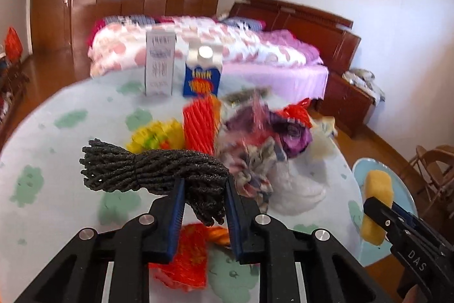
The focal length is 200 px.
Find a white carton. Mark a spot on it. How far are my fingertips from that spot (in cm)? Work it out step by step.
Where the fingertips would meet: pixel (203, 185), depth ≈ 13.1 cm
White carton: pixel (159, 65), depth ≈ 35.6 cm
Forward = object depth − fingertip depth = 35.6 − 13.1 = 22.5 cm
Right of the fingertips ≈ -8.4 cm
Down from the fingertips ≈ -16.4 cm
Distance = √(forward² + right² + down²) = √(22.5² + (-8.4)² + (-16.4)²) = 29.1 cm
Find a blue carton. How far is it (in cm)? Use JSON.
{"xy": [203, 73], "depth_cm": 37.8}
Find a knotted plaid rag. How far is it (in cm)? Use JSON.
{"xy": [252, 166], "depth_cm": 19.7}
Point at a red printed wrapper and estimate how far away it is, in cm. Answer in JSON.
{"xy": [187, 260], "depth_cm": 12.3}
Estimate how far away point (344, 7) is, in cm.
148.3
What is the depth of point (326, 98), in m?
1.736
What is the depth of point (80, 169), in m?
0.211
